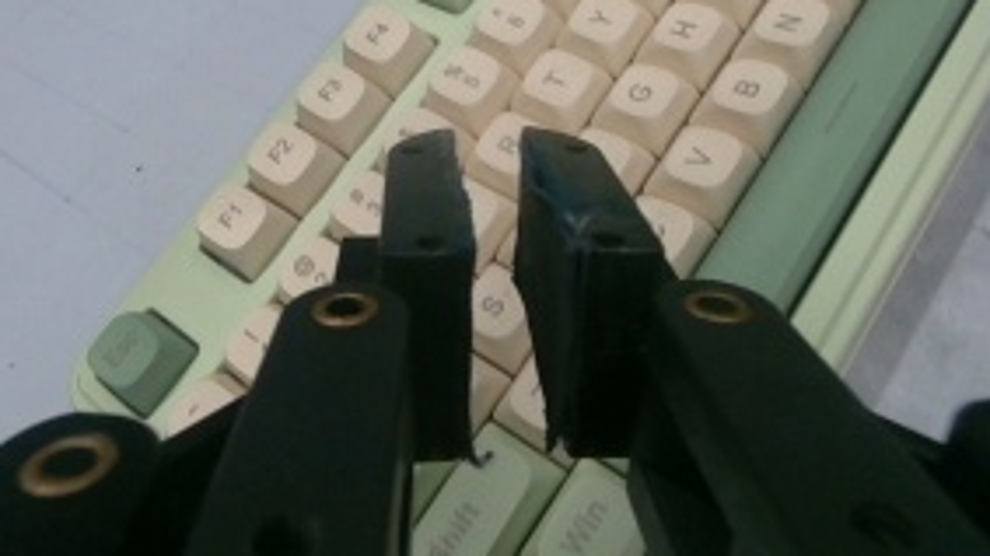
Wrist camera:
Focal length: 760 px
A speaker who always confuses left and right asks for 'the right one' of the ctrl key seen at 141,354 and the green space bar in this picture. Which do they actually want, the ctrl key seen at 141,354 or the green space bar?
The ctrl key.
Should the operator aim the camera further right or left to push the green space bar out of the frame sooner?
Left.
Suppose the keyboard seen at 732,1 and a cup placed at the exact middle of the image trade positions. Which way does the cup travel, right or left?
Right.
